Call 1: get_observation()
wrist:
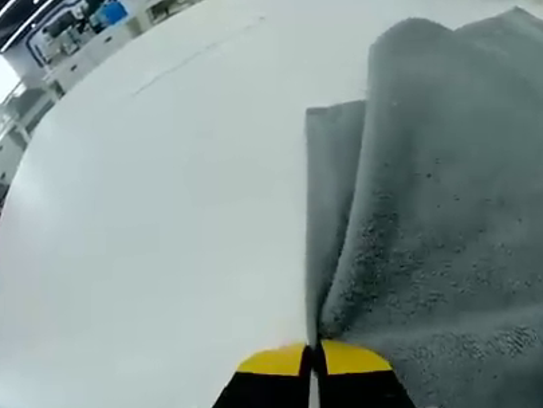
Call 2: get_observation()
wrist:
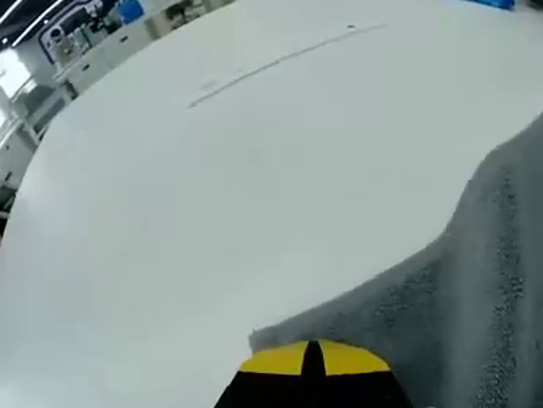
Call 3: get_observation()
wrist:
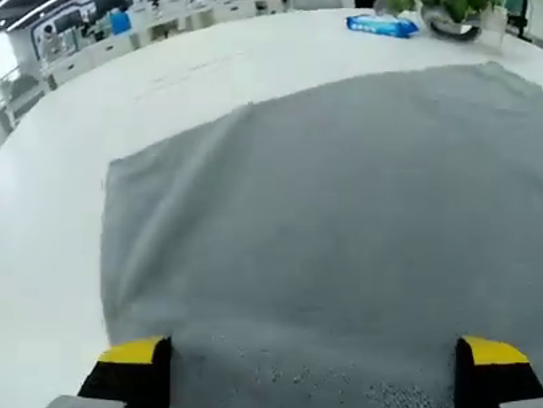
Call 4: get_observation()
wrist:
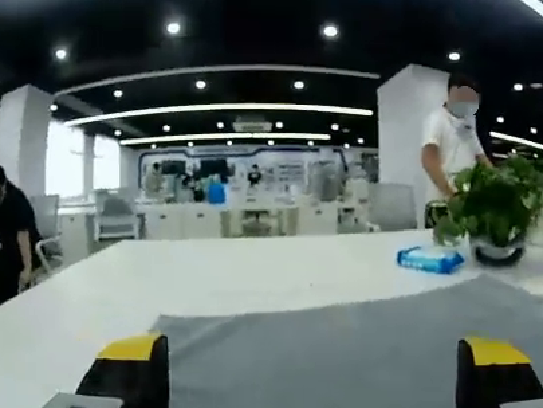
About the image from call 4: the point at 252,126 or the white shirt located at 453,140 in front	white shirt located at 453,140
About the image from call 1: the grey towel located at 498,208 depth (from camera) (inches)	5
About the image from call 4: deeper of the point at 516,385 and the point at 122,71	point at 122,71
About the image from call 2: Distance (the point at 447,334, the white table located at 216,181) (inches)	7
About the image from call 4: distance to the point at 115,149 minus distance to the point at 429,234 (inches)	176
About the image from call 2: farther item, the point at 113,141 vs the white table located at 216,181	point at 113,141
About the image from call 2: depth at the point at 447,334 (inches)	3
